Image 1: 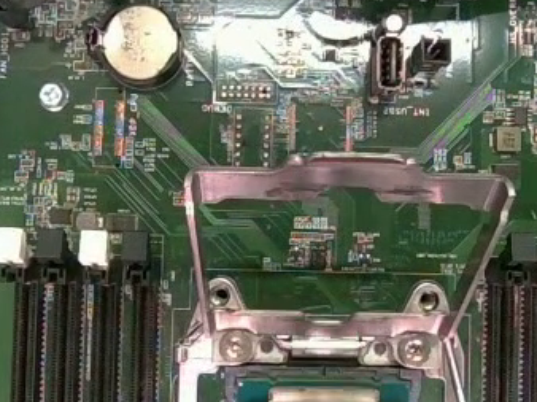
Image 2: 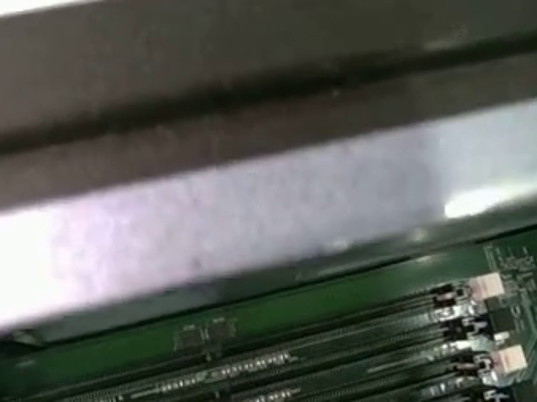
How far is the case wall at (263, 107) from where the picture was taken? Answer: 0.039 m.
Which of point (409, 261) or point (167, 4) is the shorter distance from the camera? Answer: Point (167, 4).
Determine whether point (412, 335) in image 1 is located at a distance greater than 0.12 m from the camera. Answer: Yep.
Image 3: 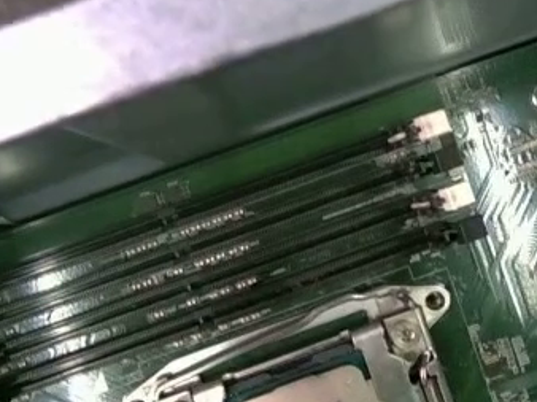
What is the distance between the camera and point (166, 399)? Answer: 0.185 m.
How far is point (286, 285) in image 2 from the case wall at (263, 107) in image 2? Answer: 0.147 m.
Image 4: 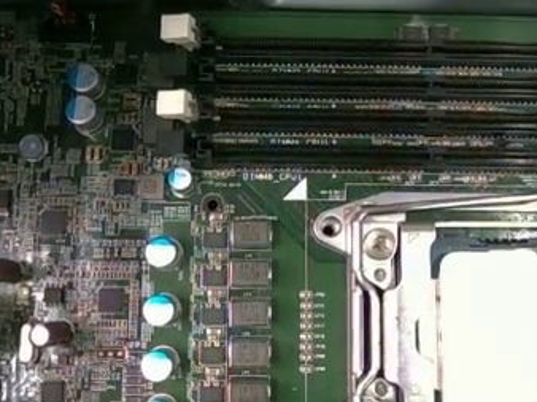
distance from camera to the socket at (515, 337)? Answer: 0.161 m.
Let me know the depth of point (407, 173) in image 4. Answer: 0.175 m.
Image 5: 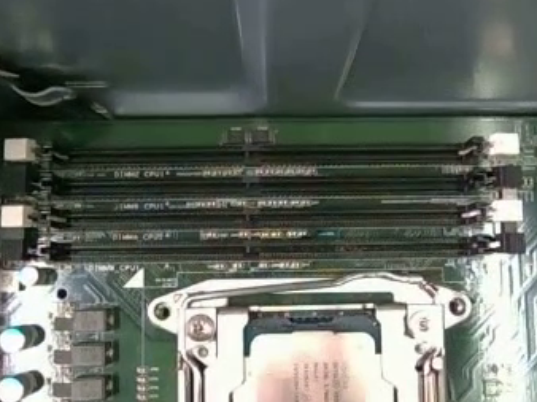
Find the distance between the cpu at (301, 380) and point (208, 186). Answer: 0.068 m.
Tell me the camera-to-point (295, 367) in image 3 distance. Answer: 0.183 m.
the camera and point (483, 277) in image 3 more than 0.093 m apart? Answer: Yep.
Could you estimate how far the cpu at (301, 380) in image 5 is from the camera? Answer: 0.192 m.
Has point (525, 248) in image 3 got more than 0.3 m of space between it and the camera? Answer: Nope.
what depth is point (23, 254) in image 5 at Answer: 0.188 m.
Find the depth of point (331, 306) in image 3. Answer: 0.187 m.
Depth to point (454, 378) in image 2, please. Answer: 0.182 m.
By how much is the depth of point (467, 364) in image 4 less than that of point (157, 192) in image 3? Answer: 0.028 m.
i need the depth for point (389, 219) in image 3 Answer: 0.186 m.
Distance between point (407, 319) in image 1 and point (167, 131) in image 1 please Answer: 0.082 m.
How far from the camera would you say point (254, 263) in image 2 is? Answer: 0.037 m.
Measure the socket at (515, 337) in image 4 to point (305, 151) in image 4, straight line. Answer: 0.074 m.
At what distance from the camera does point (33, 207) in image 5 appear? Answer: 0.194 m.
